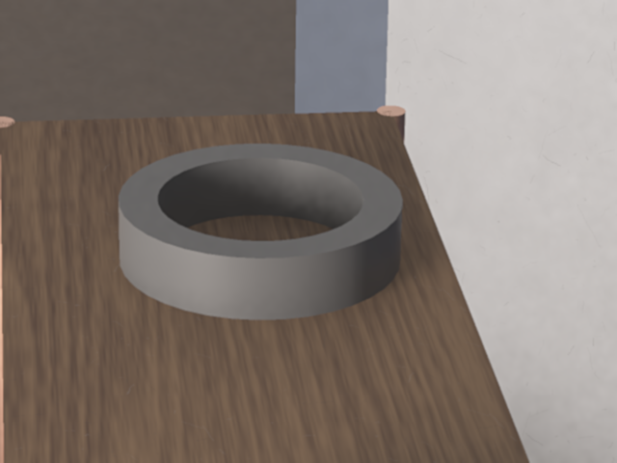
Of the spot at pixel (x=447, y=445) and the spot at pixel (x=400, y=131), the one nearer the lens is the spot at pixel (x=447, y=445).
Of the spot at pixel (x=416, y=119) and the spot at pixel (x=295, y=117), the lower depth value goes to the spot at pixel (x=295, y=117).
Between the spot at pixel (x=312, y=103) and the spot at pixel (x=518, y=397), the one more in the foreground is the spot at pixel (x=518, y=397).
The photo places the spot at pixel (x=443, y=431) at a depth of 80.8 centimeters.
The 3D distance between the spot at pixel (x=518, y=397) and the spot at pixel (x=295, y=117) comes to 111.7 centimeters.
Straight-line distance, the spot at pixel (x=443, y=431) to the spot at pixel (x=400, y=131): 27.6 centimeters.
